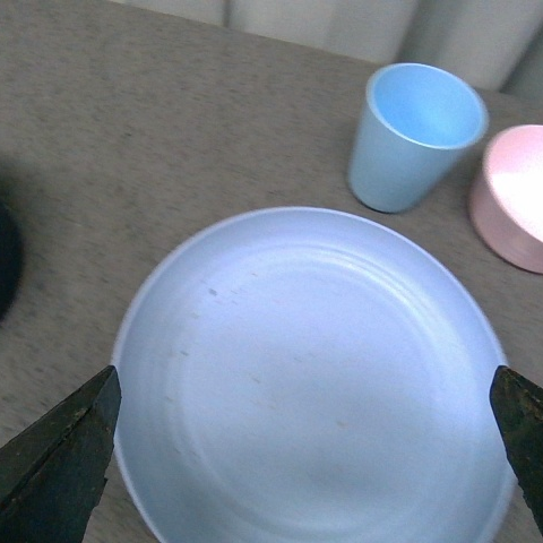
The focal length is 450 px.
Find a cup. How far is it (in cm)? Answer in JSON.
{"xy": [424, 118], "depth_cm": 32.0}
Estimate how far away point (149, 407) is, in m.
0.244
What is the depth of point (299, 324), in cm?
28.3
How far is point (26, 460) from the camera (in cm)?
7.0
